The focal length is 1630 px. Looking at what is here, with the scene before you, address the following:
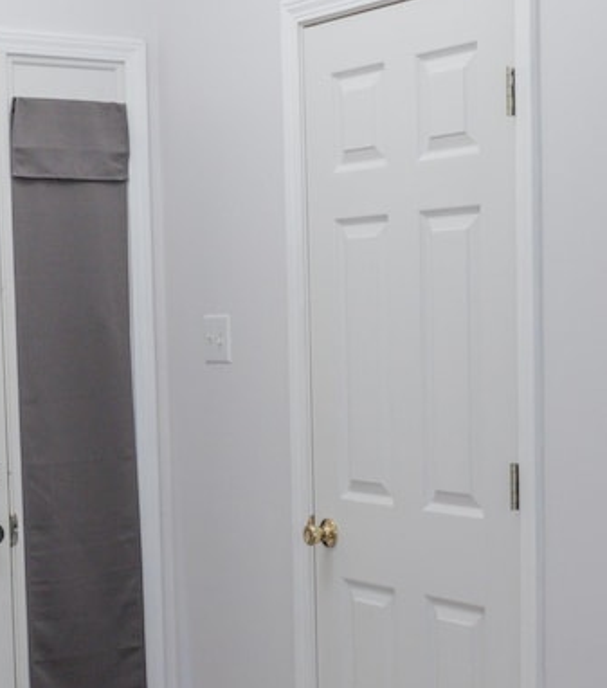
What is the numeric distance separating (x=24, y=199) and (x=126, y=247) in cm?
30

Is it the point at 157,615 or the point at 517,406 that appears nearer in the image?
the point at 517,406

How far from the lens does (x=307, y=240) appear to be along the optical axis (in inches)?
143

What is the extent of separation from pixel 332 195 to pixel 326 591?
873 millimetres

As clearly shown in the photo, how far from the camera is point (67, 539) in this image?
4.00 metres

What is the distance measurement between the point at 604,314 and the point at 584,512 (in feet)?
1.17

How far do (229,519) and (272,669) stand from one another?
385 mm

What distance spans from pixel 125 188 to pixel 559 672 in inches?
68.8

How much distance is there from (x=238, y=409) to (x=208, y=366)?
0.17 m

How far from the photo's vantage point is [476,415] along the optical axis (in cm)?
320

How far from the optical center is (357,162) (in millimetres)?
3482

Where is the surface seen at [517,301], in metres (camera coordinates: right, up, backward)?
(0.40, 0.08, -3.07)

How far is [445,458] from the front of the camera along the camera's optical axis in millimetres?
3277

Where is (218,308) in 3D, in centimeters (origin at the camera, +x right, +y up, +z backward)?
(-21, 8, -396)

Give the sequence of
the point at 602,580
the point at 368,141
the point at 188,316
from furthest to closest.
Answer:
the point at 188,316 → the point at 368,141 → the point at 602,580

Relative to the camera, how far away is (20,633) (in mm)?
3955

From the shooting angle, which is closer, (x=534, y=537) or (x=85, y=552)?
(x=534, y=537)

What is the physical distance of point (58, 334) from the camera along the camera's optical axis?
13.1 feet

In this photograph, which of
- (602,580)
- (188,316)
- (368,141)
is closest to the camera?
(602,580)

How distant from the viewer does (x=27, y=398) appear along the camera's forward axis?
155 inches

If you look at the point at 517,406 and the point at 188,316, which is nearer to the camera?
the point at 517,406

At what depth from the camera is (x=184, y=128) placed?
4074 millimetres

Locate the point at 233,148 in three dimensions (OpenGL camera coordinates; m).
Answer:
(-0.17, 0.46, -3.89)
